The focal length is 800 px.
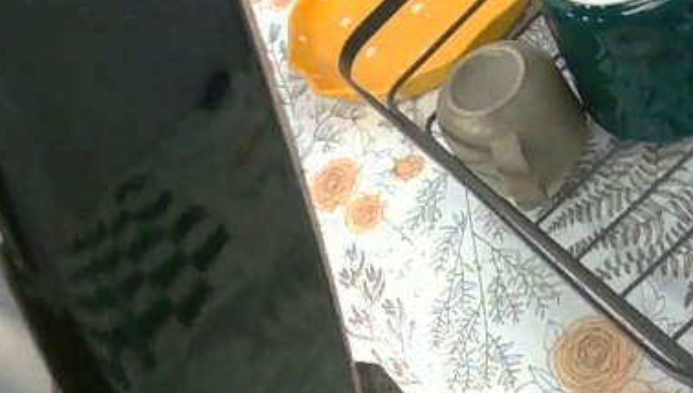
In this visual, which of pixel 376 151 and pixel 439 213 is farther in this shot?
pixel 376 151

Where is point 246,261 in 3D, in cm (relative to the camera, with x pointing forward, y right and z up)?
(8.0, -1.0, -0.7)

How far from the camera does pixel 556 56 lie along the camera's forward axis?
475 millimetres

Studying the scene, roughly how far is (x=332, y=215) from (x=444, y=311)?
0.115 m

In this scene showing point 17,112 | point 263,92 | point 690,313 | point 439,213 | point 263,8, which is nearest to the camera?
point 17,112

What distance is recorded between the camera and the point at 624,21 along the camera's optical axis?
32.6cm

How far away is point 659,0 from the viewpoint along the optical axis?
0.317 meters

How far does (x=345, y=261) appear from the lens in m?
0.482

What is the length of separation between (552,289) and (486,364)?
5.0cm

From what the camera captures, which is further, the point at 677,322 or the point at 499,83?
the point at 499,83

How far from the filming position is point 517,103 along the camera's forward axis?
1.216 feet

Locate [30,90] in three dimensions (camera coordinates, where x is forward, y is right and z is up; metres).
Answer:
(0.063, -0.025, 0.008)

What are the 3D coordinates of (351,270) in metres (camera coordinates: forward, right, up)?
(0.475, 0.002, -0.045)

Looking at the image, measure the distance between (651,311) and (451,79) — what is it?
0.469ft

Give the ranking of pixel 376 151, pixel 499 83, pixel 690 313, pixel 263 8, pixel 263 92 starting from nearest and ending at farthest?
pixel 263 92 < pixel 690 313 < pixel 499 83 < pixel 376 151 < pixel 263 8

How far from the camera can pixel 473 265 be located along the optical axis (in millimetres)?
429

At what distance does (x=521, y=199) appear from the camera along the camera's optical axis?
1.241 ft

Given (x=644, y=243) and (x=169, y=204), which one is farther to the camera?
(x=644, y=243)

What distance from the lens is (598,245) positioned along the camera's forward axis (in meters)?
0.396

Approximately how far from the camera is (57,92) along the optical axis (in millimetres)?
64

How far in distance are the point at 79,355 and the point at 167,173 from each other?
1.8 centimetres

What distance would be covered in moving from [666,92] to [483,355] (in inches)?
5.84

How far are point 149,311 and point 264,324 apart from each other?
15 millimetres
